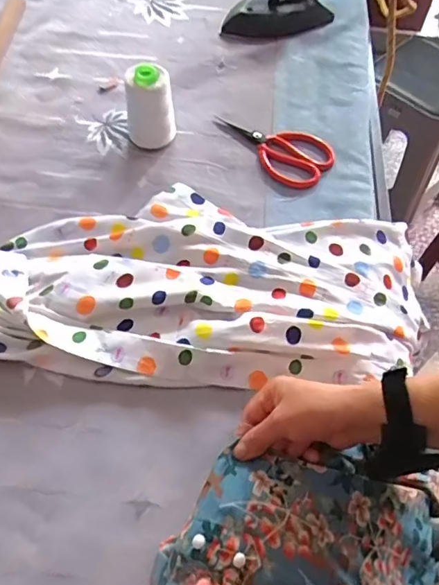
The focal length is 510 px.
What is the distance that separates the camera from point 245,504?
1.503ft

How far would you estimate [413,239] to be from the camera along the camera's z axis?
1.955 meters

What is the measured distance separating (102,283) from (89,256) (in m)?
0.045

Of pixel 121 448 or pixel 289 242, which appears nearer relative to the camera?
pixel 121 448

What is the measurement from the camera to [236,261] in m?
0.602

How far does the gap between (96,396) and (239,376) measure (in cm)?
15.1

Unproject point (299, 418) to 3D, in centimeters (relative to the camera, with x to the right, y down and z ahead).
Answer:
(7.0, 11.0, 45.2)

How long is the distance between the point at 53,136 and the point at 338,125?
0.427m

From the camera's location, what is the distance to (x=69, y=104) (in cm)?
78.8

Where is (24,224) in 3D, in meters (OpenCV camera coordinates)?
(-0.248, -0.086, 0.644)

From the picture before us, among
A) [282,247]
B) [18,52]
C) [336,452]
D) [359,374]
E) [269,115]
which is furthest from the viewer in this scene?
[18,52]

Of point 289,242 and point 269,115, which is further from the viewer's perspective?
point 269,115

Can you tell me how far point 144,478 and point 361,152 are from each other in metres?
0.542

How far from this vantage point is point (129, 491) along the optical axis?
0.488 m

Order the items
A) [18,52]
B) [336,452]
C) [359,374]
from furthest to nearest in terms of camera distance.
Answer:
[18,52] > [359,374] > [336,452]

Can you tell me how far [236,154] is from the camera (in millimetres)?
730

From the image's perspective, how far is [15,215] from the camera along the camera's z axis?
2.141ft

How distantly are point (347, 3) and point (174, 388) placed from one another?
83.9 cm

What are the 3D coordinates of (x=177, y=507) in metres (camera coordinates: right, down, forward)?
(-0.040, 0.201, 0.485)

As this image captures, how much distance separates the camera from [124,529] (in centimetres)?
47.2

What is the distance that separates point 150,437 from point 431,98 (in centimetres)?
142.5

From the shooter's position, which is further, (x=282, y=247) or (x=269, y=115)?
(x=269, y=115)

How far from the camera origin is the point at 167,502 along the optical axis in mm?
486
